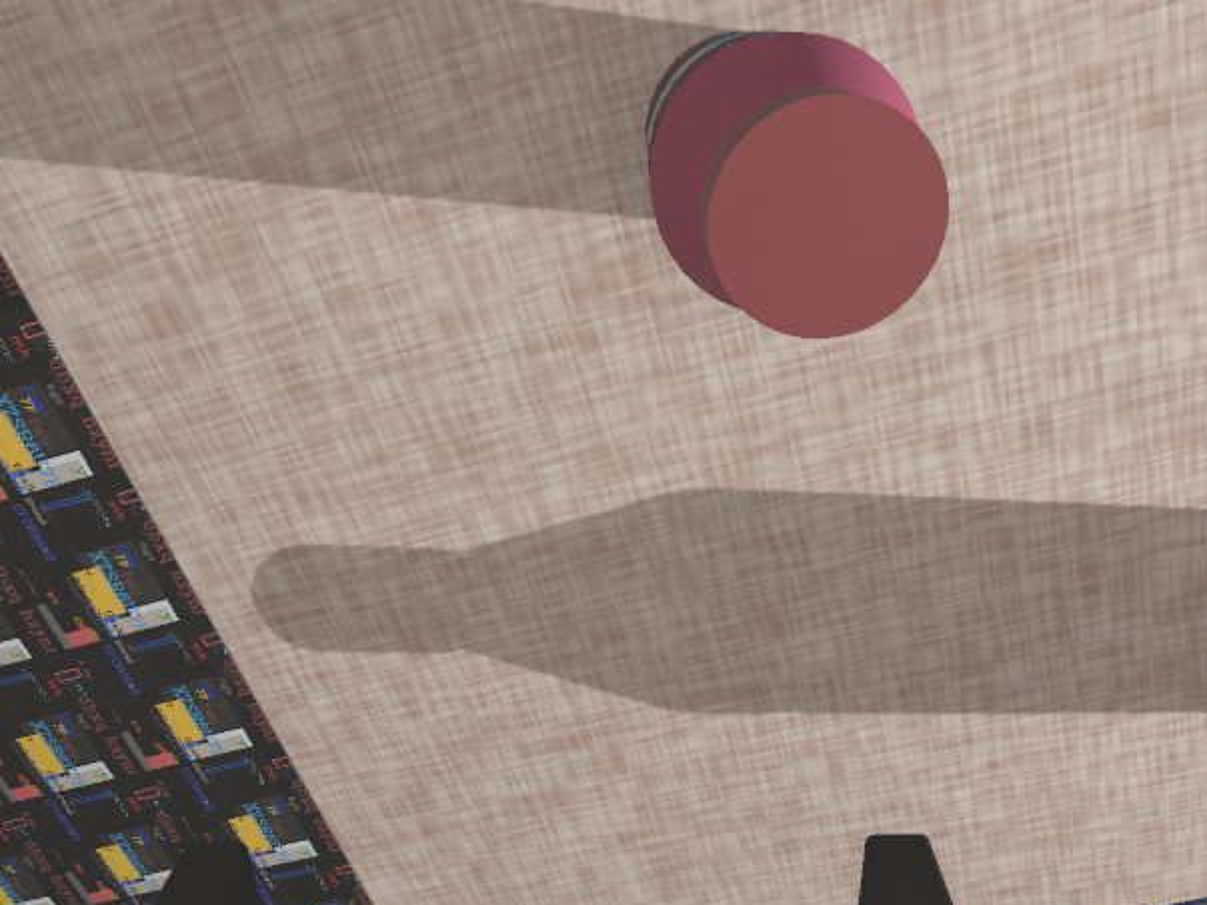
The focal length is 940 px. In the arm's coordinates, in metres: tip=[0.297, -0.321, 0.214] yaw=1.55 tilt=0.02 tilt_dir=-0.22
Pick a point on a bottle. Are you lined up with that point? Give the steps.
Bottle: pixel (795, 181)
Where the gripper would land: (601, 413)
Error right in the picture ≈ 0.029 m
Error up in the picture ≈ 0.075 m
Picture right, in the arm's axes = (cos(yaw), sin(yaw)) = (cos(1.55), sin(1.55)) = (0.021, 1.000)
Picture up, in the arm's axes = (-sin(yaw), cos(yaw)) = (-1.000, 0.021)
Move = error right × picture right + error up × picture up = 0.029 × (0.021, 1.000) + 0.075 × (-1.000, 0.021) = (-0.074, 0.031) m
Goal = tip + move = (0.297, -0.321) + (-0.074, 0.031) = (0.223, -0.290) m
Distance to move = √((-0.074)² + 0.031²) = 0.080 m
Lined up (within 0.02 m)? 0.080 ≥ 0.02, so no
